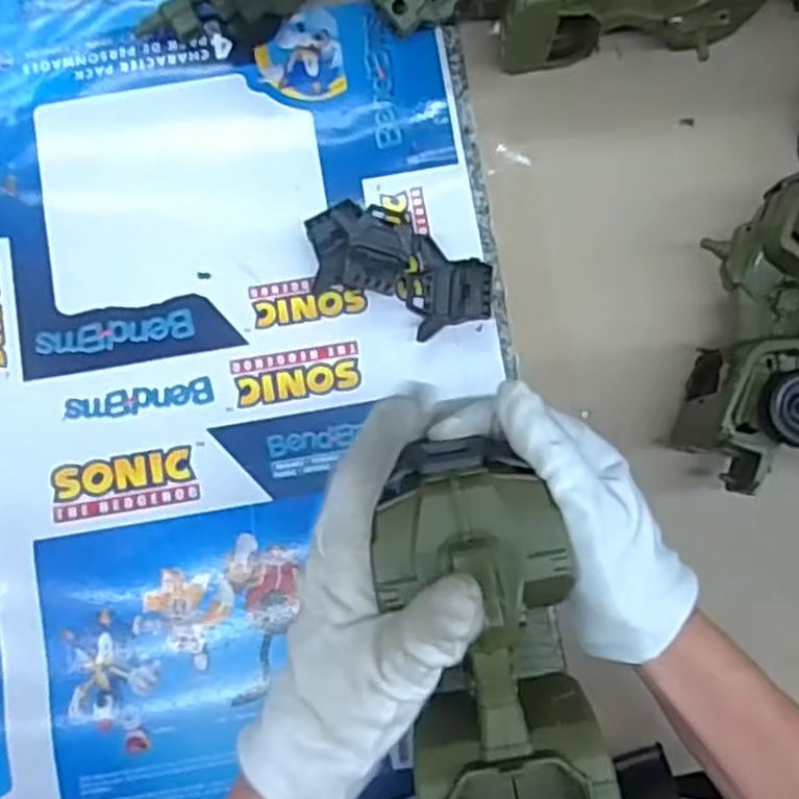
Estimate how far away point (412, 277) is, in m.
0.515
